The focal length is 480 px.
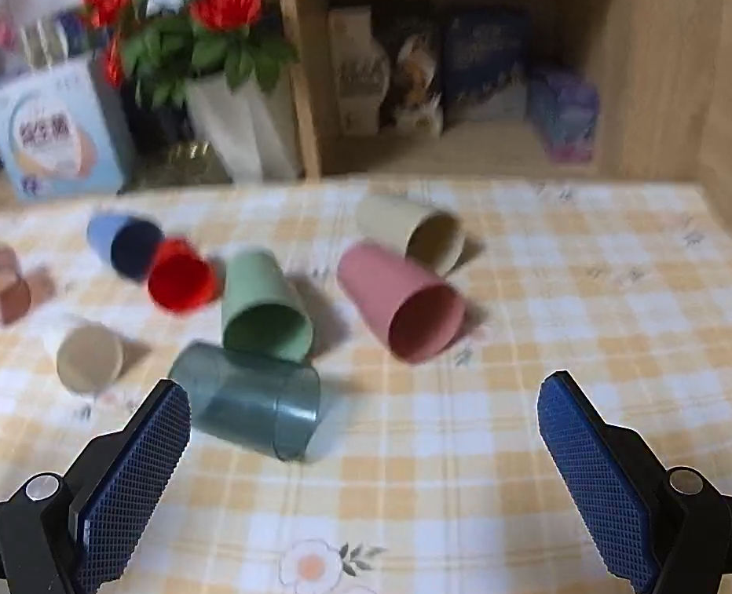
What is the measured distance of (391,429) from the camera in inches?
13.46

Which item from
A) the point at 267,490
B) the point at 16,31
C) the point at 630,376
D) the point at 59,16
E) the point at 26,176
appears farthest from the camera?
the point at 16,31

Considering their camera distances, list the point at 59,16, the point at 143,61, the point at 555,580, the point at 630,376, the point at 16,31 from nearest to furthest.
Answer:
1. the point at 555,580
2. the point at 630,376
3. the point at 143,61
4. the point at 59,16
5. the point at 16,31

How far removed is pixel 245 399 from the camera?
0.294 m

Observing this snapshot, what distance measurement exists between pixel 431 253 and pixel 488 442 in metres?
0.208

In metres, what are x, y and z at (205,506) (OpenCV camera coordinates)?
(-0.109, 0.145, 0.299)

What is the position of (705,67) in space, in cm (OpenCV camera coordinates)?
(44.1, -28.5, 45.9)

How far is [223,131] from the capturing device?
605 mm

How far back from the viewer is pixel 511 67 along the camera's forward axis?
757 millimetres

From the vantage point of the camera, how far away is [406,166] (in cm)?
69.9

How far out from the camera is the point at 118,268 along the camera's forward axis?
468 mm

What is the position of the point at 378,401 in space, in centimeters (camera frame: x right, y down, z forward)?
(0.9, 7.9, 36.2)

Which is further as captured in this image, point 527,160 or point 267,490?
point 527,160

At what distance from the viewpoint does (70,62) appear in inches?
24.50

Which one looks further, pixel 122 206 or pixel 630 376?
pixel 122 206

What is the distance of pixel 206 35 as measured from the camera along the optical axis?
471 mm

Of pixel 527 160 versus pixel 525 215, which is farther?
pixel 527 160

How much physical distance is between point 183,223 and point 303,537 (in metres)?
0.436

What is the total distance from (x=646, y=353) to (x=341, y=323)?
0.888 feet

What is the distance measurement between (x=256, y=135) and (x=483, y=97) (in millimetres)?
428

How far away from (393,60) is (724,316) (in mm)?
594

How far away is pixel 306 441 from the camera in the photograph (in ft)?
1.099

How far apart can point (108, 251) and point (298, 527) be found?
33.9cm
